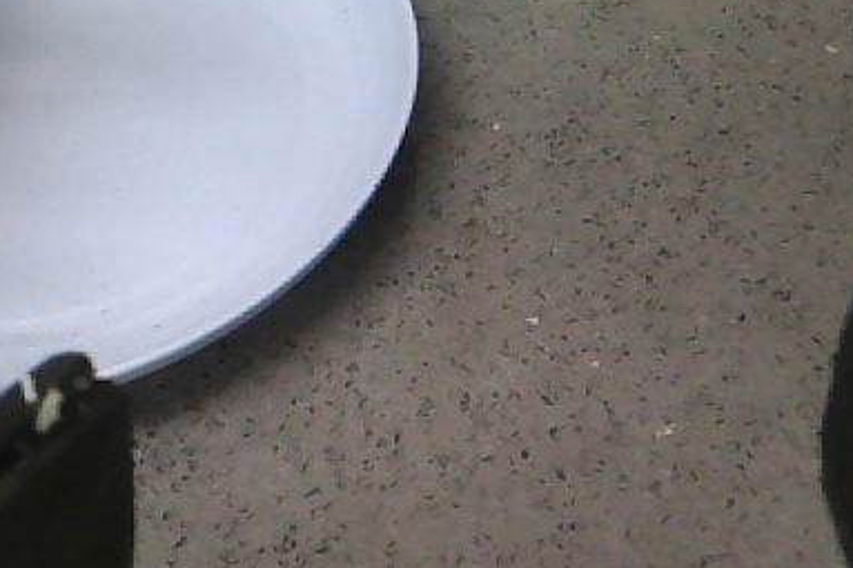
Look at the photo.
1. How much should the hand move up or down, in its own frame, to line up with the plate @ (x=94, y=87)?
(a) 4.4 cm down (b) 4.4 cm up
a
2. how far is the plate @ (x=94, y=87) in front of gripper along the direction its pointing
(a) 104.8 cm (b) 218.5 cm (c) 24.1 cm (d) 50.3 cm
c
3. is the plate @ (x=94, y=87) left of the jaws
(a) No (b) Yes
b
